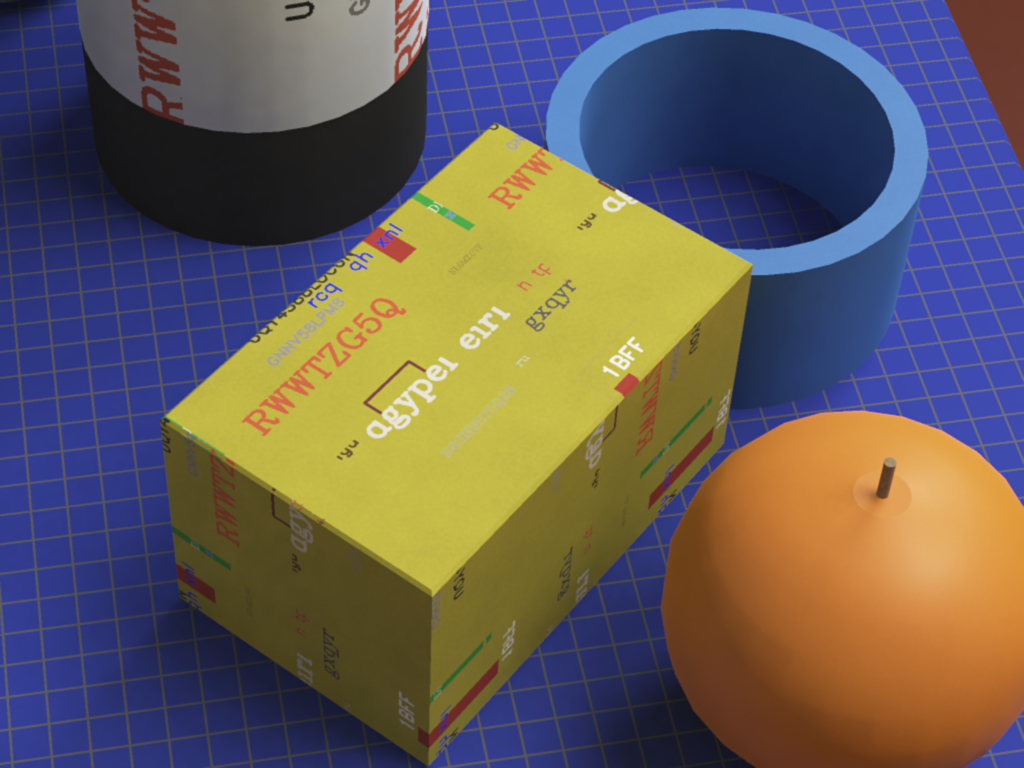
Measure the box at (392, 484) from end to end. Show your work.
Actual size ≈ 13.2 cm
Opposite edges: (248, 643), (647, 207)
Apparent size = sqrt((647 - 248)^2 + (643 - 207)^2) = 591 px
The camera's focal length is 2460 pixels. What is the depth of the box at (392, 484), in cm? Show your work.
Depth = focal length * actual size / apparent size = 2460 * 13.2 / 591 = 54.9 cm
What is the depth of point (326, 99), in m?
0.595
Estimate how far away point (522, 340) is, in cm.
52.4
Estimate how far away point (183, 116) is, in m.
0.595
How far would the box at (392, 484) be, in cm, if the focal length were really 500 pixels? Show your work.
Depth = focal length * actual size / apparent size = 500 * 13.2 / 591 = 11.2 cm
